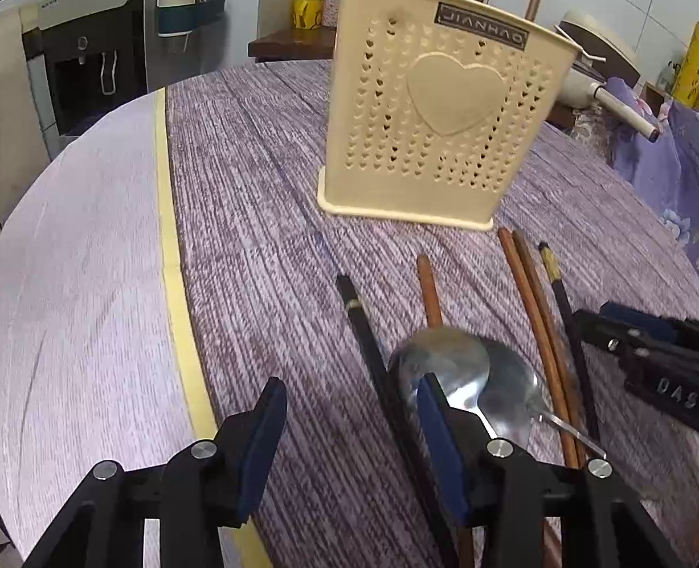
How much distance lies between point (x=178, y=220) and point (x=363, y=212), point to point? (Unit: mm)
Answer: 126 millimetres
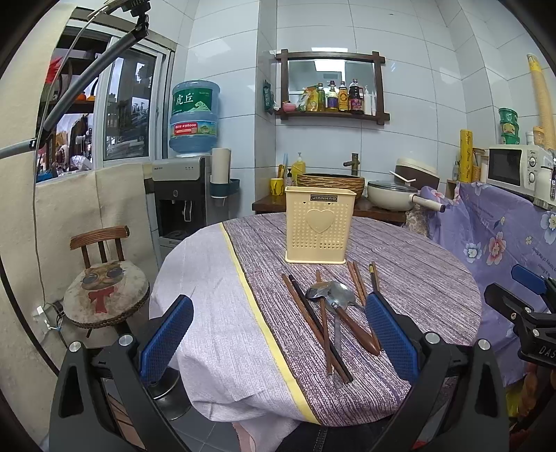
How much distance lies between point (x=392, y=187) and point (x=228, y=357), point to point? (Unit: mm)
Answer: 990 millimetres
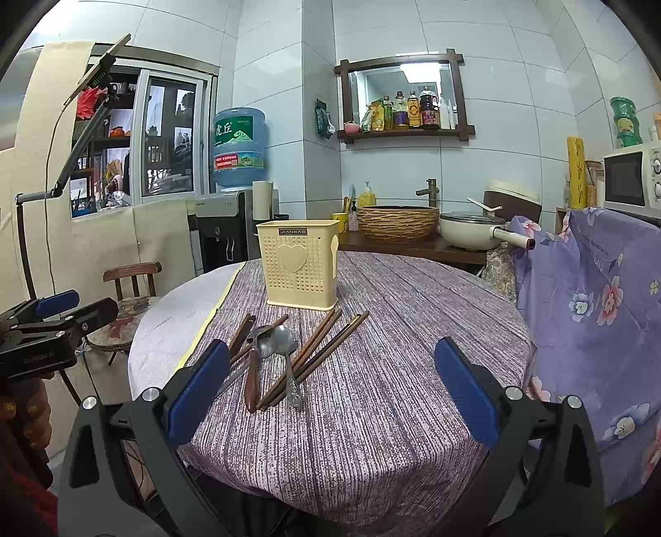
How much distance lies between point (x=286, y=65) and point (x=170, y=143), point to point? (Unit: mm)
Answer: 723 millimetres
